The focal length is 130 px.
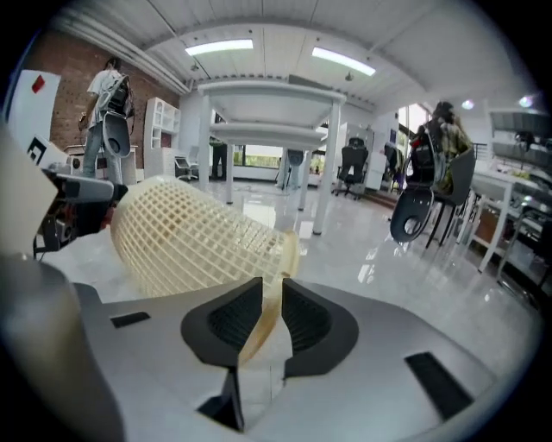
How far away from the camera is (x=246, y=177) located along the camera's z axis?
3.645 m

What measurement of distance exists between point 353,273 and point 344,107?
4.652 m

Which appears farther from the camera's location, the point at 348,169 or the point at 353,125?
the point at 353,125

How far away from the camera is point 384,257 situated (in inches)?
22.54

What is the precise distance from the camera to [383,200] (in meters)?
2.464

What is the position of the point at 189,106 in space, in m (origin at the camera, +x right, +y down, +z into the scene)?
(-2.426, -3.190, 2.705)

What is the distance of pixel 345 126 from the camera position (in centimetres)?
276.4

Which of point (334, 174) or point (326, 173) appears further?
point (334, 174)

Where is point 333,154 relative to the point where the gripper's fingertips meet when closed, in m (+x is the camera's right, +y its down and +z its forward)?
(0.330, -0.387, 0.516)

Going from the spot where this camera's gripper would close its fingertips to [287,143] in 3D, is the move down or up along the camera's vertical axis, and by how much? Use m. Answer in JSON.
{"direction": "up", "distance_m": 0.594}

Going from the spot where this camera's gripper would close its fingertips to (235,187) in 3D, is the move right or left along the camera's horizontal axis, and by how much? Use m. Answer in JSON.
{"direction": "left", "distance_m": 0.640}

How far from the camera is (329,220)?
3.488 feet

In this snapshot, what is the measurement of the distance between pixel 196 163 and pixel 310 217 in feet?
10.611

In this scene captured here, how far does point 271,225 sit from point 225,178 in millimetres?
2951

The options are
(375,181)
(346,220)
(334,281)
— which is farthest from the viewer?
(375,181)

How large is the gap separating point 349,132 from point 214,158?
3588mm

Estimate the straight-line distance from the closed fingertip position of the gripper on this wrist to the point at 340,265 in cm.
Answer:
52.7

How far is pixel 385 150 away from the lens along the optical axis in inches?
116.15

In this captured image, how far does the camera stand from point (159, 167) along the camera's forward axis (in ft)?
7.089

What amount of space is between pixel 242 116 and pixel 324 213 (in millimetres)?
980

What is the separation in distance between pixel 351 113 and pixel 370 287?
4717mm

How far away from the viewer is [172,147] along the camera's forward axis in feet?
9.432

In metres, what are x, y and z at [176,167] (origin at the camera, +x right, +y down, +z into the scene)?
(-2.309, -1.182, 2.589)

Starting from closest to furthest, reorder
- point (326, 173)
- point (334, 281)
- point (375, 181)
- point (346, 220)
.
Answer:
point (334, 281)
point (326, 173)
point (346, 220)
point (375, 181)

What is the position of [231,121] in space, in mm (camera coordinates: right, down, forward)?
(-353, -813, 941)

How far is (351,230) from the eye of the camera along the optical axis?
90.2 cm
